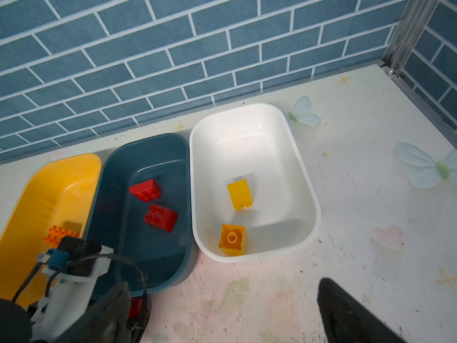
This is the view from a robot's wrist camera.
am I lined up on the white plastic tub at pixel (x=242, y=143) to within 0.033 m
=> Nope.
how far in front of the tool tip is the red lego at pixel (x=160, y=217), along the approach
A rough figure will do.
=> 20 cm.
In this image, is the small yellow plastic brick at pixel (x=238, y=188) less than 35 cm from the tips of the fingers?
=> Yep.
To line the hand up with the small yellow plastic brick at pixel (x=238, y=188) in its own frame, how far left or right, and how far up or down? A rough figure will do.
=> Right: 3 cm; down: 7 cm.
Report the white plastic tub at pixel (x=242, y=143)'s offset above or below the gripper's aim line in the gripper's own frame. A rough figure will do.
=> Down: 3 cm.
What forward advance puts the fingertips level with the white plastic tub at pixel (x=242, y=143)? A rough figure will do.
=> 32 cm.
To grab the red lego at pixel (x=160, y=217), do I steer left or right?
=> Left.
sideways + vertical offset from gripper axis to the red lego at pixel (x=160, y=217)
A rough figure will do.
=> Left: 10 cm; down: 12 cm.
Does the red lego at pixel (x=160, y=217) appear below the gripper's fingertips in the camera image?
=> Nope.
